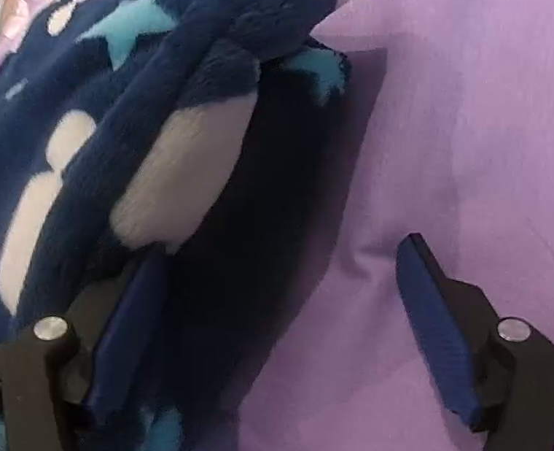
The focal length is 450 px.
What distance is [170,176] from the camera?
100mm

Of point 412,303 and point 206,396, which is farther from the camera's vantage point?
point 206,396

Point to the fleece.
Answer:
(103, 114)

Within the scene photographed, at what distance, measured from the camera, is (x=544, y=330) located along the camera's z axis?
0.084 meters

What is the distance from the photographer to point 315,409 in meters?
0.108

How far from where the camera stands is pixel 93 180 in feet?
0.321

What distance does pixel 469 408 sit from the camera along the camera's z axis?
0.069 meters

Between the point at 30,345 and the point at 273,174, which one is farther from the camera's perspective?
the point at 273,174

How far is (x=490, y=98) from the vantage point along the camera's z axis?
11.0cm

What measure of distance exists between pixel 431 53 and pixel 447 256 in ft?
0.211

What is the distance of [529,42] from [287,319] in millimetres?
104

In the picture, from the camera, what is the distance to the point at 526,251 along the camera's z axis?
9.2cm

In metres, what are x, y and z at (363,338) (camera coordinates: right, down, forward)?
(0.021, 0.029, 0.108)

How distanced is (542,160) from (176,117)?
0.291 ft

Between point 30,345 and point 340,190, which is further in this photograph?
point 340,190

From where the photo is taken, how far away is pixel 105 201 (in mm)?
98

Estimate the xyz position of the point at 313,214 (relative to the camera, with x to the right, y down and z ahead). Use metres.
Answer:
(0.010, -0.003, 0.128)

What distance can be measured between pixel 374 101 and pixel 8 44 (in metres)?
0.745
